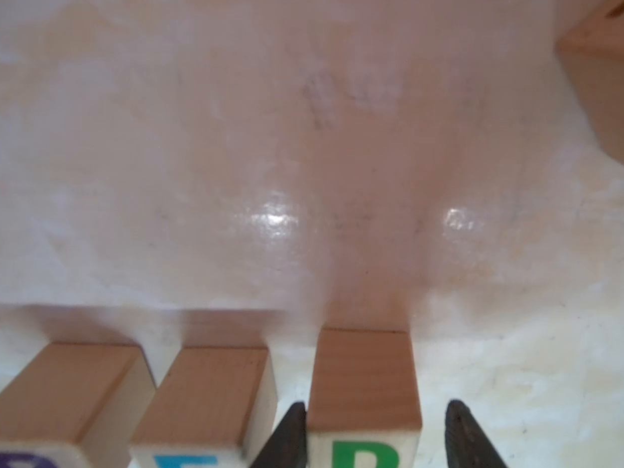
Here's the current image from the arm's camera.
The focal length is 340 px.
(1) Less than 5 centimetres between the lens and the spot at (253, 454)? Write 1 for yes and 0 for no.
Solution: 0
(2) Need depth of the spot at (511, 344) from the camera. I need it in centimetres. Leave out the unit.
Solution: 10.2
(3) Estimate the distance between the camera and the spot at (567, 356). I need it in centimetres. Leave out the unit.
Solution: 10.2
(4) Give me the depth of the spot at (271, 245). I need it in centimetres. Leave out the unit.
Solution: 9.7
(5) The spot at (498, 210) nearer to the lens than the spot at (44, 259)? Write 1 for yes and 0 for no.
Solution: 1
